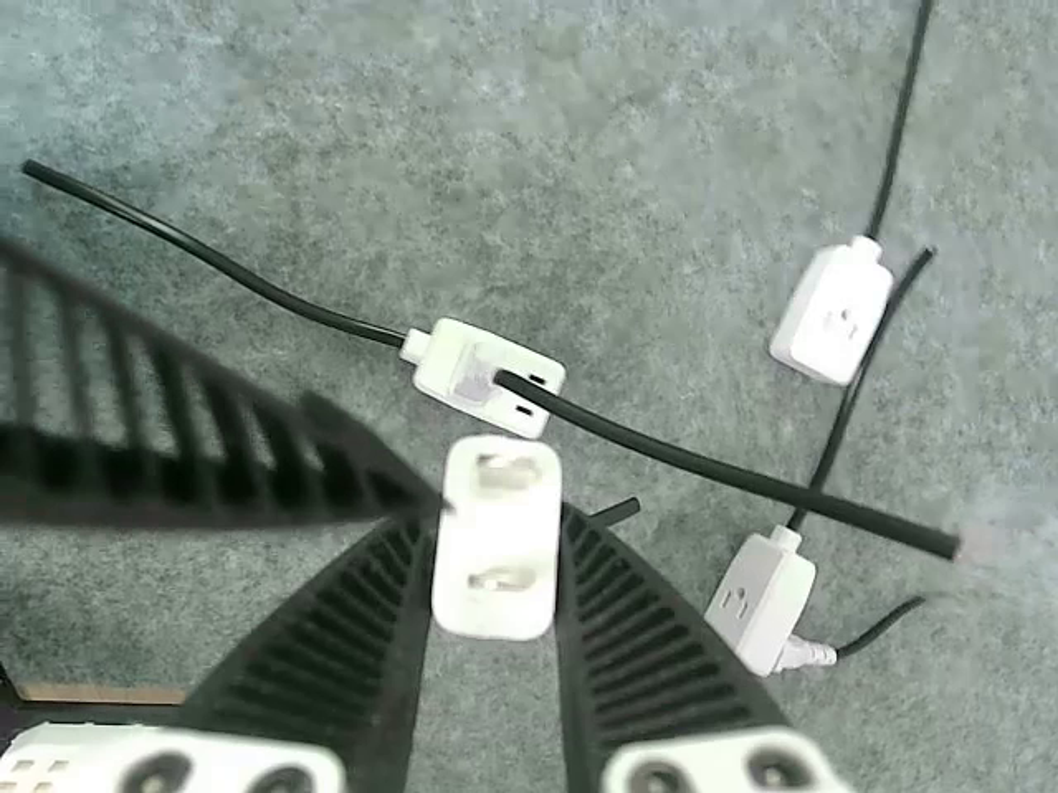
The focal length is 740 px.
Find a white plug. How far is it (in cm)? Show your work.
Location: (832, 318)
Edge pixels: (805, 373), (869, 239)
Span in pixels = sqrt((869 - 805)^2 + (373 - 239)^2) = 148 px
Actual span: about 5.9 cm
Depth = focal length * actual span / span in pixels = 740 * 5.9 / 148 = 29.5 cm
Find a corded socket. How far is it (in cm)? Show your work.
Location: (754, 610)
Edge pixels: (724, 577), (798, 614)
Span in pixels = sqrt((798 - 724)^2 + (614 - 577)^2) = 83 px
Actual span: about 3.2 cm
Depth = focal length * actual span / span in pixels = 740 * 3.2 / 83 = 28.5 cm
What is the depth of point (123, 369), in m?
0.054
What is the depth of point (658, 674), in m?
0.090
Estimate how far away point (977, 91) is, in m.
0.323
